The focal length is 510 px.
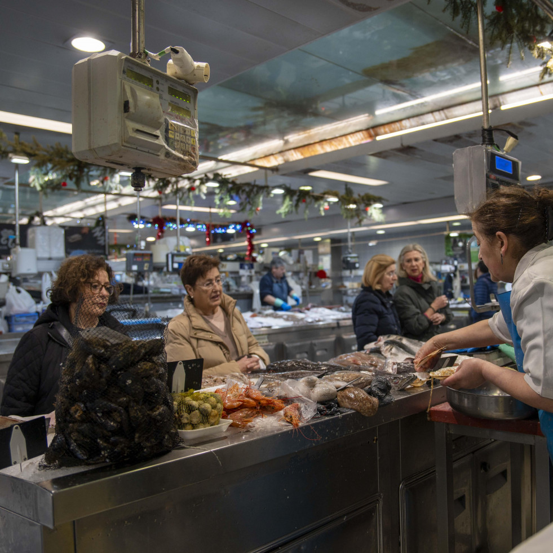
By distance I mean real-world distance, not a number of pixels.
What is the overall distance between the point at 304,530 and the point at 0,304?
308 inches

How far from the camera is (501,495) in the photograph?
3.08 metres

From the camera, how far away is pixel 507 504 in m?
3.13

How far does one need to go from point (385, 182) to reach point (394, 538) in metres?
8.63

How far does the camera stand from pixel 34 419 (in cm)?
157

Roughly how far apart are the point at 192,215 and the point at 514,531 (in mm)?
12078

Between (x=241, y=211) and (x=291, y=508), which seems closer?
(x=291, y=508)

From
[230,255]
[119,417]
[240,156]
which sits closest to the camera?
[119,417]

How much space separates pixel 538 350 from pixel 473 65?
4.82 m

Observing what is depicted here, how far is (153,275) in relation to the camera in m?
10.4

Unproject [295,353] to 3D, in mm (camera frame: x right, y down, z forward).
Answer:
(254, 1048, 6938)

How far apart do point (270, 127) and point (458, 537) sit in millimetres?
5940

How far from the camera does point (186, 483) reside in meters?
1.50

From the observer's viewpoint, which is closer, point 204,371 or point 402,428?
point 402,428

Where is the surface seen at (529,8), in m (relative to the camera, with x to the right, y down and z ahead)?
(1.80, -1.90, 3.60)

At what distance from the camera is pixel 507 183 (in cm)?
284

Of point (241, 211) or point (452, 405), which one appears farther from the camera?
point (241, 211)

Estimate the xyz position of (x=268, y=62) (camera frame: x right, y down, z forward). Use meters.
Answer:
(-0.08, -2.12, 5.02)

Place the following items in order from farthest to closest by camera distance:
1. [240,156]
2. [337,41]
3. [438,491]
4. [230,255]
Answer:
[230,255], [240,156], [337,41], [438,491]

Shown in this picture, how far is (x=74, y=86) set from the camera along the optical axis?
1.84m

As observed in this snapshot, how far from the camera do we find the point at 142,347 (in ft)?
4.71

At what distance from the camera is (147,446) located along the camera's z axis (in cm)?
144

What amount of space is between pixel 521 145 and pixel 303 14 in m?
5.48
